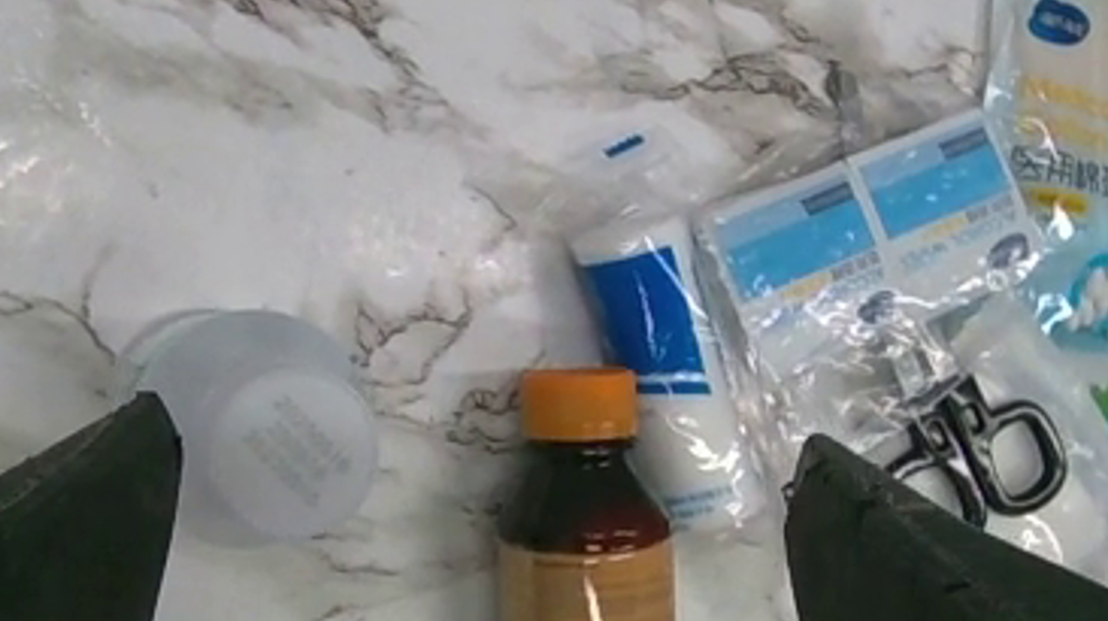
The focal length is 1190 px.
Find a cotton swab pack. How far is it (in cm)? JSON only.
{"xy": [1100, 7], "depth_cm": 38.3}
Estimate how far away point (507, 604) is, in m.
0.292
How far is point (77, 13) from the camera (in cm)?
27.3
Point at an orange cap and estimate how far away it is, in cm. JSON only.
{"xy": [576, 404], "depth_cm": 28.7}
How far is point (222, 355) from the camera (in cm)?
21.5
